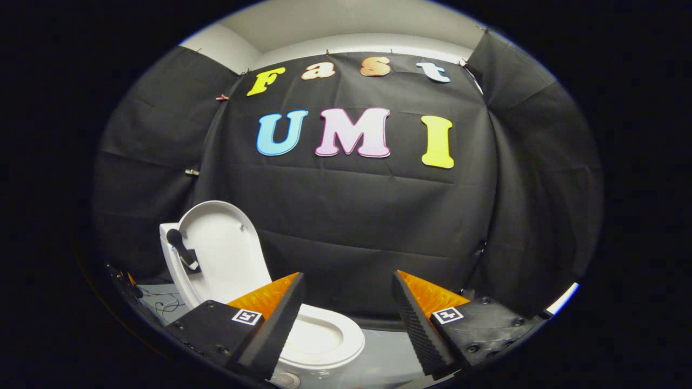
how far away is pixel (340, 69) from the camera in this shot
Report lengths in cm. -> 91.2
Where along the depth axis is pixel (248, 134), counting from the camera? Report lengths in cm. -> 95.5
Tell me the distance between the camera and pixel (367, 126). Report lengths in cm. -> 83.4
Along the viewing direction, how far away is pixel (433, 245)? Report lengths in cm. -> 72.1
How far from pixel (340, 69) is pixel (248, 134)? Report lengths in cm. -> 82.4
Depth reading at pixel (476, 212)? Report lengths in cm. -> 70.1
How far away does pixel (367, 256) sit from the point where this was shot? Report lengths in cm. -> 76.4
